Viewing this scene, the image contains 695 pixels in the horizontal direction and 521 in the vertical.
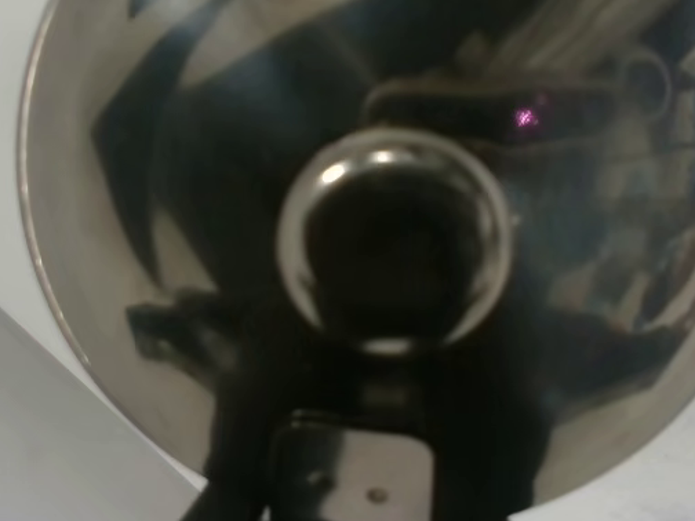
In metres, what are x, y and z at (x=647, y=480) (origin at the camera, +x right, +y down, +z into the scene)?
(0.091, 0.067, 0.262)

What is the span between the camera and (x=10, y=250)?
1.130ft

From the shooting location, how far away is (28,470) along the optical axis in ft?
1.325

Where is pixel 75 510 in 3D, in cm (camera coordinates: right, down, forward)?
(-13.4, 12.3, 41.1)

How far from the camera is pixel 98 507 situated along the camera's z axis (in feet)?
1.370

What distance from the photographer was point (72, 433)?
0.422 metres

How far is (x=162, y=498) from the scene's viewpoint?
438 millimetres

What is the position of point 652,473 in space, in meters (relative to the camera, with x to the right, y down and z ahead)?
(0.092, 0.064, 0.259)

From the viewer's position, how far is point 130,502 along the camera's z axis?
16.85 inches

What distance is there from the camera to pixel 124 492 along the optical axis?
42.8 cm

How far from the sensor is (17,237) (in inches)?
13.21

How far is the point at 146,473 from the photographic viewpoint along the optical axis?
1.437 ft
